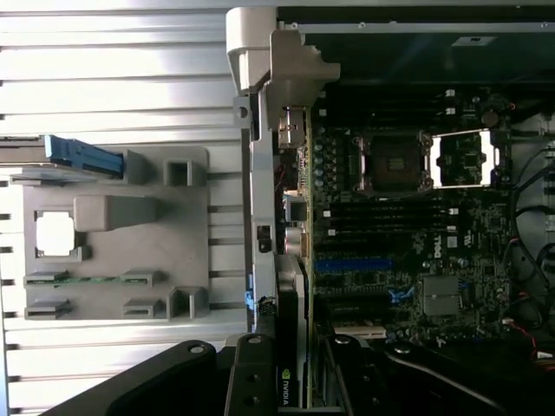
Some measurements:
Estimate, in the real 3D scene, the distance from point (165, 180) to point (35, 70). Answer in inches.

~8.7 in

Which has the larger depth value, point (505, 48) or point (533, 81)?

Point (533, 81) sits farther back.

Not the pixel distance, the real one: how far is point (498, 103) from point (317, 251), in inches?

Straight line: 11.0 in.

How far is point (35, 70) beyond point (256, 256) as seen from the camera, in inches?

6.2 in more distance.

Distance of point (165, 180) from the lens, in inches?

Estimated at 14.6 in.

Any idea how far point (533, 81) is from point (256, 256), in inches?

Around 15.3 in, point to point.

